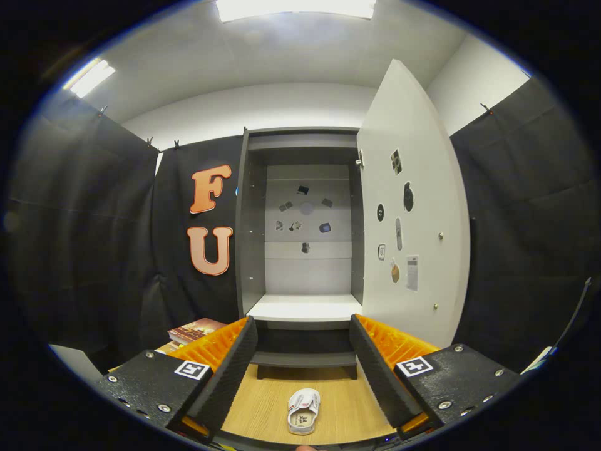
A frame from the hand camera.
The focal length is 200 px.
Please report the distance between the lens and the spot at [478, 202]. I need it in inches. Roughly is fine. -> 29
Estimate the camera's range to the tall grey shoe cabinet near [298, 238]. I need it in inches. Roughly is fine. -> 33
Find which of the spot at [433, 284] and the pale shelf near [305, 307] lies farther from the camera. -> pale shelf near [305, 307]
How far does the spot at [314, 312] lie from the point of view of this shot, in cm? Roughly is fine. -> 55
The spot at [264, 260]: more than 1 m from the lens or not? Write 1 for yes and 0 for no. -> 0
